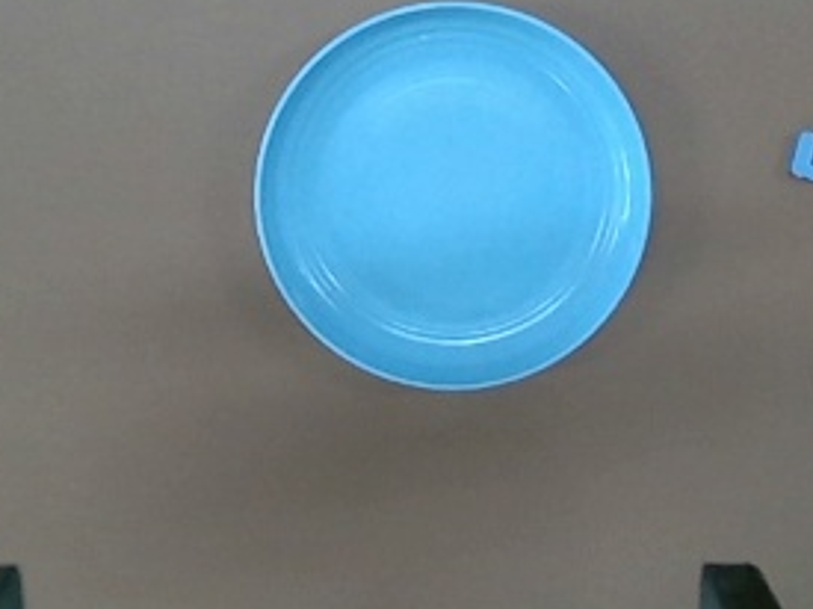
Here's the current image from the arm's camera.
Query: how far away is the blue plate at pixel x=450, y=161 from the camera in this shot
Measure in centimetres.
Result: About 58 cm.
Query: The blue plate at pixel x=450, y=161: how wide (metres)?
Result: Around 0.20 m across.
